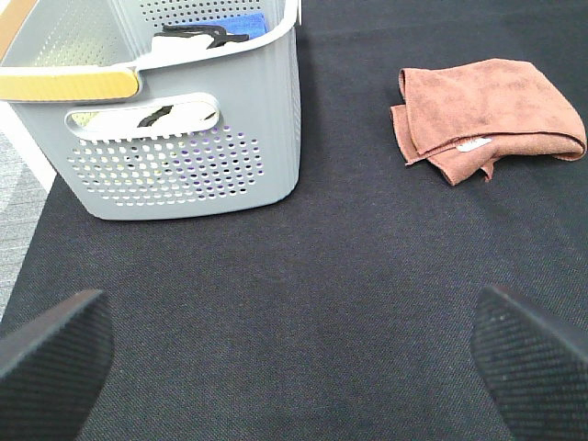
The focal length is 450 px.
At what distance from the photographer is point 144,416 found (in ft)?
1.097

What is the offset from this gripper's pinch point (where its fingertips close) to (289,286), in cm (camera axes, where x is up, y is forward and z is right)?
(-4.3, 27.1, -0.2)

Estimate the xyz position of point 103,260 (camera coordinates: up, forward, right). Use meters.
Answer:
(-0.056, 0.429, -0.178)

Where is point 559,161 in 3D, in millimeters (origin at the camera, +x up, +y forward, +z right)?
(39, 458, 267)

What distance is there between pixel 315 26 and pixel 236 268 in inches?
16.32

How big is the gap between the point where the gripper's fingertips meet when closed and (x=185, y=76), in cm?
24.1

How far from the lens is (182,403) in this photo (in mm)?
337

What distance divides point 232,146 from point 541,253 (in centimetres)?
27.9

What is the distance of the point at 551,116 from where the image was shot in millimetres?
445

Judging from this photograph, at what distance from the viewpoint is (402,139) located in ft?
1.575

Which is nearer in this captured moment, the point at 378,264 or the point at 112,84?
the point at 112,84

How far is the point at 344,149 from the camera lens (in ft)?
1.622

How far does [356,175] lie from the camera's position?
467mm

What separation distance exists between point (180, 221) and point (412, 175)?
23.8cm

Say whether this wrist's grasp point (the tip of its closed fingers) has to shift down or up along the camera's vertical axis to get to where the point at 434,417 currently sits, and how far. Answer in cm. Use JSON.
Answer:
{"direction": "down", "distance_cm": 11.8}

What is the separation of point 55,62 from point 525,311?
46.7cm

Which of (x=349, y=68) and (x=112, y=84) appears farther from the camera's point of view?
(x=349, y=68)

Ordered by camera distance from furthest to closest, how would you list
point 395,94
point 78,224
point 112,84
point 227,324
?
point 395,94 > point 78,224 > point 227,324 > point 112,84

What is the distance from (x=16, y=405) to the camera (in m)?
0.079

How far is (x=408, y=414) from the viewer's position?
12.57 inches

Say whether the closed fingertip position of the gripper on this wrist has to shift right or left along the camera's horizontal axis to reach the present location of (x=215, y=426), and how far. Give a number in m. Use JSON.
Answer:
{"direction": "left", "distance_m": 0.055}

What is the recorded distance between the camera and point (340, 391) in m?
0.333

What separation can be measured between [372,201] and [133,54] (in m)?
0.394

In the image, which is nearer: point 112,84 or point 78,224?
point 112,84

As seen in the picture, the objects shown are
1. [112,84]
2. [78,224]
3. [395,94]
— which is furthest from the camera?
[395,94]

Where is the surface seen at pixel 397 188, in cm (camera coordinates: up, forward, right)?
(1.2, 45.2, 10.5)

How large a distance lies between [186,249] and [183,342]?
9.1cm
